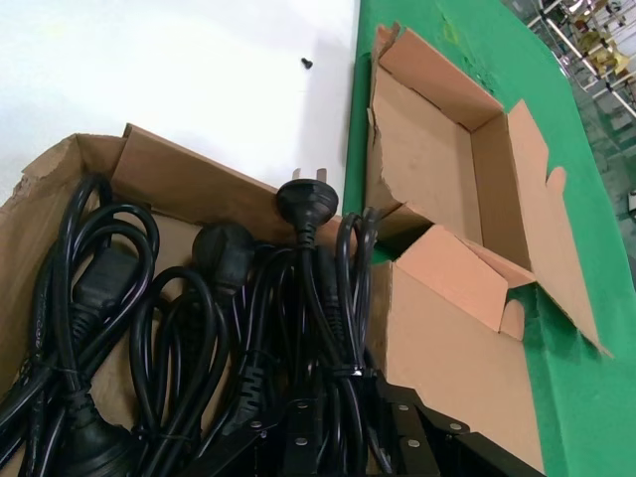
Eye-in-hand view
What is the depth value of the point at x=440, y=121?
about 19.6 in

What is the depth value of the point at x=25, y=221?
about 7.1 in

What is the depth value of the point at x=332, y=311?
about 6.4 in

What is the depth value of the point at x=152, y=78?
about 11.5 in

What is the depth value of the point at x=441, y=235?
about 12.4 in

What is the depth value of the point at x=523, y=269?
about 14.5 in

